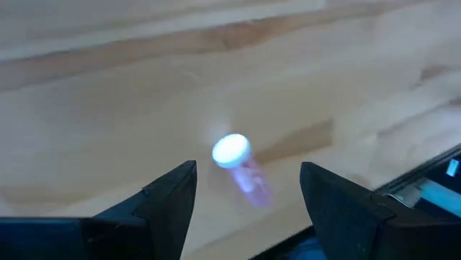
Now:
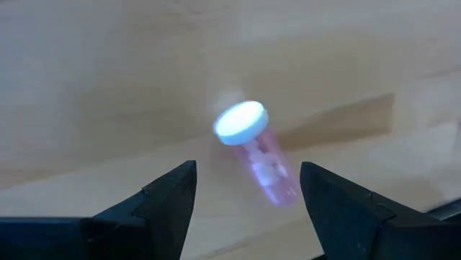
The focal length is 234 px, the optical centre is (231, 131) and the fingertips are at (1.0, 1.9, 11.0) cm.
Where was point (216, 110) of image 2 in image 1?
[211, 142]
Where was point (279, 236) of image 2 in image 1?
[256, 228]
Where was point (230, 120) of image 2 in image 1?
[222, 148]
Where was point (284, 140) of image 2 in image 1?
[259, 157]
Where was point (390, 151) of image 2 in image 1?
[332, 158]
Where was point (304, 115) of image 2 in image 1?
[273, 138]
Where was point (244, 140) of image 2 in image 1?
[236, 164]
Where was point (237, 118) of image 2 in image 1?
[227, 147]
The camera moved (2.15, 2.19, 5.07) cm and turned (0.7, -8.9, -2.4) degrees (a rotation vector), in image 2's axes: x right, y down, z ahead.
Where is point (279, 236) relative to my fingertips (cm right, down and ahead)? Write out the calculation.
Same point in image 1: (256, 228)
Lens distortion: small
Without the rotation = (256, 228) rotated by (-0.7, 8.9, 2.4) degrees = (290, 236)
Parallax in x = 290 - 279 = 11 px
Pixels from centre = 290 - 231 = 59 px
Depth = (focal length * move right - pixels from centre * move ahead) / parallax = (234 * 2.15 - 59 * 5.07) / 11 = (503.1 - 299.13) / 11 = 203.97 / 11 = 18.5 cm
Right of the camera = (x - centre x) * depth / focal length = (279 - 231) * 18.5 / 234 = 3.8 cm
Down from the camera = (y - centre y) * depth / focal length = (236 - 131) * 18.5 / 234 = 8.3 cm
Offset = (right, down, depth) - fingertips = (3.8, 8.3, 18.5) - (1.0, 1.9, 11.0) = (2.8, 6.4, 7.5) cm
Between the fingers? no
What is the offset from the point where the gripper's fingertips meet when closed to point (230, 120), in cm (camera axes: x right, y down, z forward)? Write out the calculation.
Same point in image 1: (222, 148)
Lens distortion: small
Without the rotation = (222, 148) rotated by (-0.7, 8.9, 2.4) degrees = (258, 151)
Parallax in y = 151 - 120 = 31 px
Pixels from centre = 151 - 131 = 20 px
Depth = (focal length * move down - pixels from centre * move ahead) / parallax = (234 * 2.19 - 20 * 5.07) / 31 = (512.46 - 101.4) / 31 = 411.06 / 31 = 13.3 cm
Right of the camera = (x - centre x) * depth / focal length = (230 - 231) * 13.3 / 234 = -0.1 cm
Down from the camera = (y - centre y) * depth / focal length = (120 - 131) * 13.3 / 234 = -0.6 cm
Offset = (right, down, depth) - fingertips = (-0.1, -0.6, 13.3) - (1.0, 1.9, 11.0) = (-1.1, -2.5, 2.3) cm
Between the fingers? no
